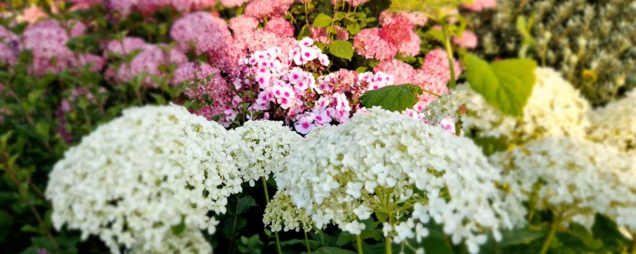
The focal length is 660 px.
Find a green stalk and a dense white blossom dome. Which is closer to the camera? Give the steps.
Green stalk: pixel (449, 53), depth ≈ 84.3 cm
Dense white blossom dome: pixel (534, 119), depth ≈ 76.5 cm
Depths: 76.5 < 84.3
Answer: dense white blossom dome
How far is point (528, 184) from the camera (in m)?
0.743
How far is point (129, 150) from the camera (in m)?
0.796
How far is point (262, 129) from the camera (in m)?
1.154
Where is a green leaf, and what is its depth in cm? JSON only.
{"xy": [502, 82], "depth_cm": 76.7}
